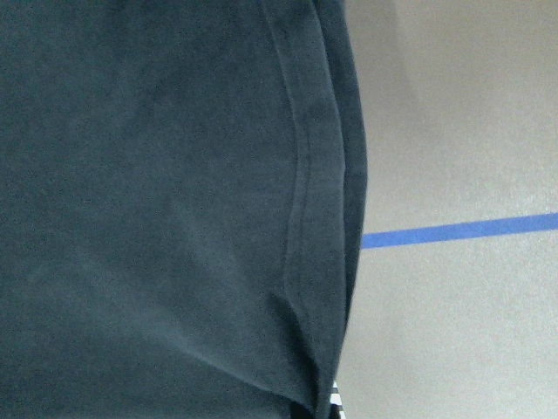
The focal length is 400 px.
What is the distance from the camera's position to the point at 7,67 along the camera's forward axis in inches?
7.67

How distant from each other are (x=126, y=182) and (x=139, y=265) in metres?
0.042

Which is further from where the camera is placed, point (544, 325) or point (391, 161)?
point (544, 325)

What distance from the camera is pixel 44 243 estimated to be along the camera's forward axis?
0.210 metres

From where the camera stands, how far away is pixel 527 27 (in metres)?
0.194

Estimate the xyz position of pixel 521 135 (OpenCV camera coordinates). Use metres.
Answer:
(0.129, -0.039, 0.215)

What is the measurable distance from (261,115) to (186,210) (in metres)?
0.059

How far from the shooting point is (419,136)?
0.228 metres

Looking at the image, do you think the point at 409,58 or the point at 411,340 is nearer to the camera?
the point at 409,58

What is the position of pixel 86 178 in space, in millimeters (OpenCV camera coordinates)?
(-99, -15, 206)

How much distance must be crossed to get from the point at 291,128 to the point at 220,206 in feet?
0.167

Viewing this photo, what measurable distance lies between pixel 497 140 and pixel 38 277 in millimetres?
256

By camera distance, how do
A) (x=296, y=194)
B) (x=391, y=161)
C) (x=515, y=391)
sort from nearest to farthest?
(x=296, y=194)
(x=391, y=161)
(x=515, y=391)

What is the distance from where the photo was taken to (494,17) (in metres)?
0.195

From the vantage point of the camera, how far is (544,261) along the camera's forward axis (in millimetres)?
241

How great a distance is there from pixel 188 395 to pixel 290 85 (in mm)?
159

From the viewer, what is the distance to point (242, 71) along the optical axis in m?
0.189

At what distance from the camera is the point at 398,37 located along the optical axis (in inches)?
8.21

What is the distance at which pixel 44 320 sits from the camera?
0.696ft

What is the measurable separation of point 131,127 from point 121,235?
0.178ft

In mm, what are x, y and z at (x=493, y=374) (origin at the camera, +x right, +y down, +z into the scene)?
(152, 118, 286)

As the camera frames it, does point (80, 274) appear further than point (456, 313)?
No

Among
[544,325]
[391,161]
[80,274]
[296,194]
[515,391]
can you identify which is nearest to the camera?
[296,194]
